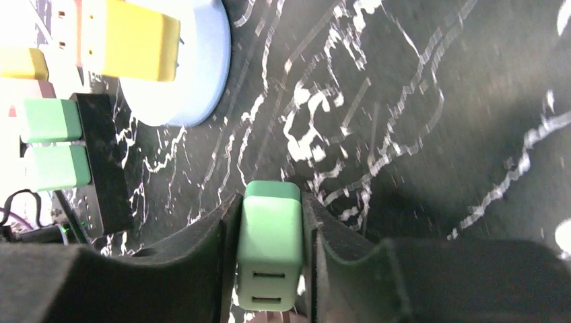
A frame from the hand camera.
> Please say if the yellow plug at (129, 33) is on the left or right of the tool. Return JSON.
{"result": "left"}
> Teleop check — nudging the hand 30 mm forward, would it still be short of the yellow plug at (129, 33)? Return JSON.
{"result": true}
